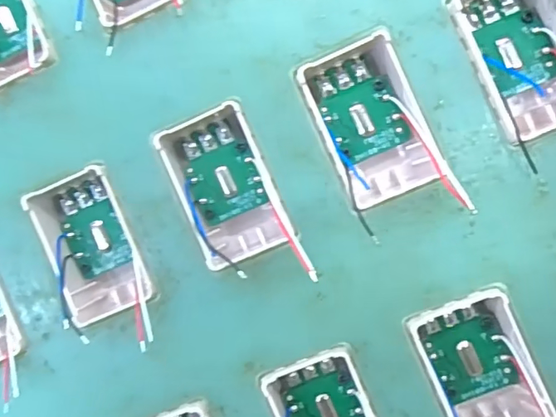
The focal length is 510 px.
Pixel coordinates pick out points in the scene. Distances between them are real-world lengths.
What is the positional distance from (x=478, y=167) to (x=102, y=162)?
0.076 metres

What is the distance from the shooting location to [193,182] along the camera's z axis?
0.112 m

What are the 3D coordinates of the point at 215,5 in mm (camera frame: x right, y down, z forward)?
(-13, -42, 103)

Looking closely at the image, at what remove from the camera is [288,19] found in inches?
4.06

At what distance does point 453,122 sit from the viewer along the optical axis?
0.104 m

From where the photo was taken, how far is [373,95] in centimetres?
11.1

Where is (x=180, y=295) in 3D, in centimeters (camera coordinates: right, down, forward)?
(-2.1, 1.8, 10.6)

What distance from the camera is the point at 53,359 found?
0.106 m

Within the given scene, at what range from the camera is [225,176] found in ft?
0.370

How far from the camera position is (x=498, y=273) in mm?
105

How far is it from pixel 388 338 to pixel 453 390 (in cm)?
2.0

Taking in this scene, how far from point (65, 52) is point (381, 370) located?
3.68 inches

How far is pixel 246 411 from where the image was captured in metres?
0.108

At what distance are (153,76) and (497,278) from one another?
0.080m

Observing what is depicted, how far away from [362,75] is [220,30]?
0.032 m

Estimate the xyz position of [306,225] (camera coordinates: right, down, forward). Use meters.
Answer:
(0.006, 0.004, 0.105)

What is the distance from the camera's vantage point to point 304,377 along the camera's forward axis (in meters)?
0.115
